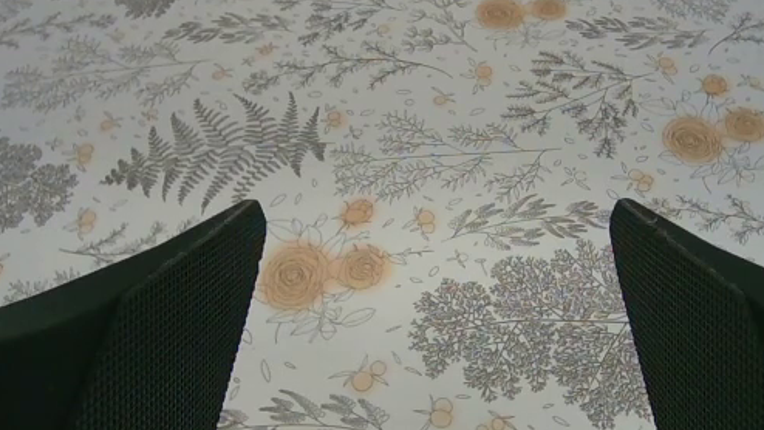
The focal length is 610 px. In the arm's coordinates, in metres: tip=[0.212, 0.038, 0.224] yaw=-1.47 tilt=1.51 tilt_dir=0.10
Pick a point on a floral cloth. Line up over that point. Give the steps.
Floral cloth: at (432, 59)
Spot straight below the gripper: (462, 414)
Offset right in the picture ~ -0.018 m
Offset up in the picture ~ 0.257 m
Picture right, in the arm's axes = (cos(yaw), sin(yaw)) = (cos(-1.47), sin(-1.47)) = (0.101, -0.995)
Picture up, in the arm's axes = (-sin(yaw), cos(yaw)) = (0.995, 0.101)
Move = offset right * picture right + offset up * picture up = -0.018 * (0.101, -0.995) + 0.257 * (0.995, 0.101) = (0.254, 0.044) m
Target = tip + move = (0.212, 0.038) + (0.254, 0.044) = (0.466, 0.082) m
Length of the move = sqrt(0.254**2 + 0.044**2) = 0.258 m
Already lined up (within 0.02 m)? 0.258 >= 0.02, so no
